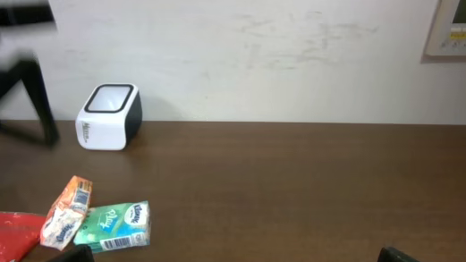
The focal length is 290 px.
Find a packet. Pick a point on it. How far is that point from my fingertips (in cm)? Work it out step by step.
Where the fingertips would meet: pixel (232, 261), depth ≈ 9.5 cm
Packet: pixel (115, 228), depth ≈ 31.3 cm
Ahead = object depth − fingertip depth = 31.3 − 9.5 = 21.8 cm
Right of the fingertips ≈ -12.7 cm
Down from the fingertips ≈ 4.5 cm
Total distance = √(ahead² + right² + down²) = √(21.8² + (-12.7)² + 4.5²) = 25.6 cm
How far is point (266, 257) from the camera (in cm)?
30.9
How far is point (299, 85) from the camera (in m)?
0.594
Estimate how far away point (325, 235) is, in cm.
33.5
